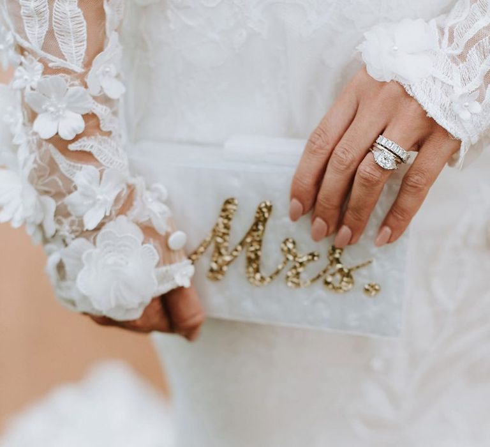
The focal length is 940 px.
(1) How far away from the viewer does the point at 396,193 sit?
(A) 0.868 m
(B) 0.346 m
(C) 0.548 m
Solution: C
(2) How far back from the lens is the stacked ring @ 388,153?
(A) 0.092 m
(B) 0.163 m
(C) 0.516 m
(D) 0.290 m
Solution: C
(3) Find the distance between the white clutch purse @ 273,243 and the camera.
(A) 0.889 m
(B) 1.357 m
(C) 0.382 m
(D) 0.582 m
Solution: D
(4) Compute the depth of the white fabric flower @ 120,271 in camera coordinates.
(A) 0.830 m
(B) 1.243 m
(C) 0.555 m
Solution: C
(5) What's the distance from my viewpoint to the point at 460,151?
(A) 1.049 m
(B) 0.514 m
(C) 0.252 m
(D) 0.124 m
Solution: B
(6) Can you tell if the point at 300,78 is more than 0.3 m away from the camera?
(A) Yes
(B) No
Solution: A
